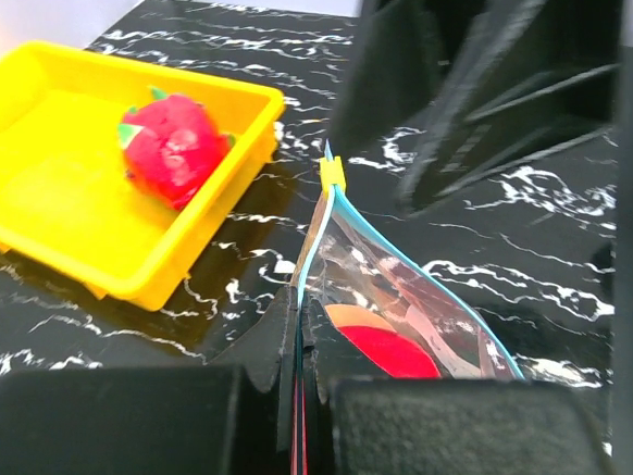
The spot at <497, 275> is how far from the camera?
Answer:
That's 13.7 in.
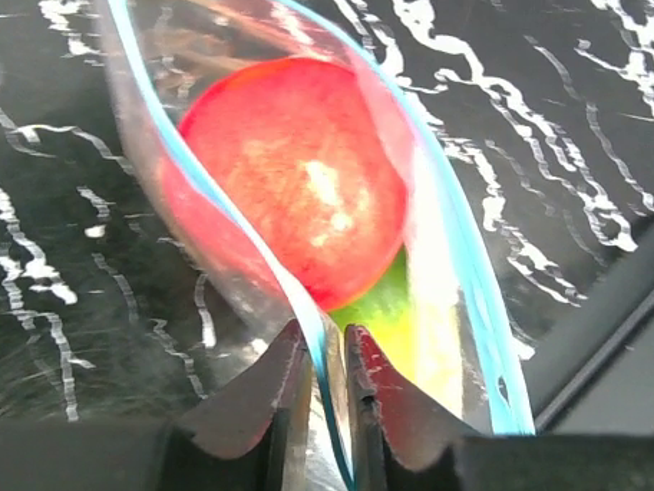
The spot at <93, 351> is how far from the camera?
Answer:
That's 10.3 in.
